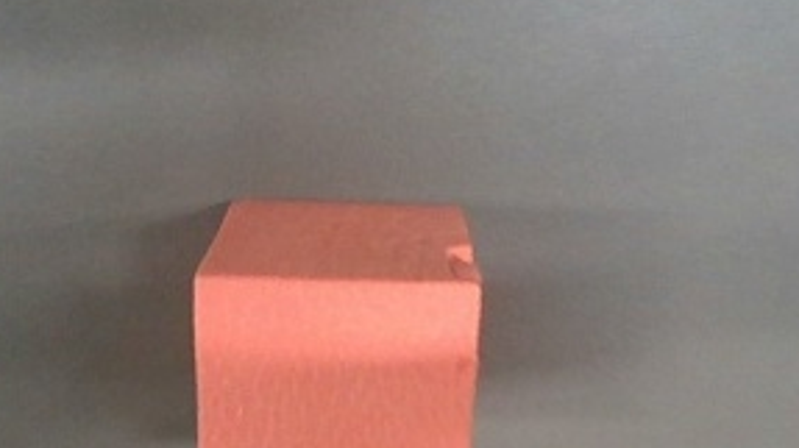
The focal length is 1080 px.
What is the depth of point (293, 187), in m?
0.284
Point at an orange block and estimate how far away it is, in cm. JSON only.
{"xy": [343, 382], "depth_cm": 22.8}
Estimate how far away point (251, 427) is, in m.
0.230
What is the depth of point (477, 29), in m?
0.277
